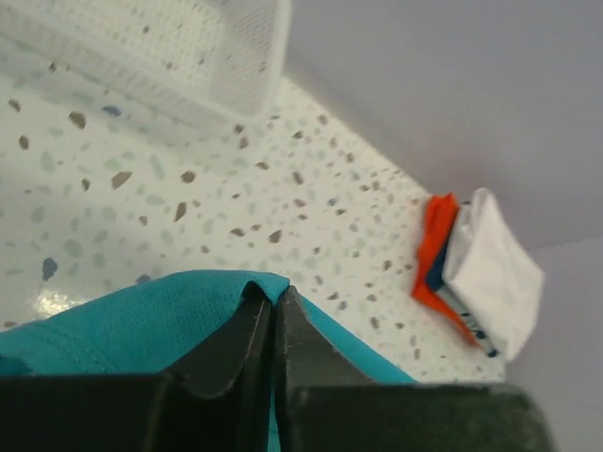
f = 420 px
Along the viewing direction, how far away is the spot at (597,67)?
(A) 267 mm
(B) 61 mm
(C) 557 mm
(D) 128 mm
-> C
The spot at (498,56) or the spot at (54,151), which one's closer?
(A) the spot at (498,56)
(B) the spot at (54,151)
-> B
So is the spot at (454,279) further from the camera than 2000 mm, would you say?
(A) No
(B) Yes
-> A
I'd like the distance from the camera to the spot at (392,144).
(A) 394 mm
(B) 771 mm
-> B
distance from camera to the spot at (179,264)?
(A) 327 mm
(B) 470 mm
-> B
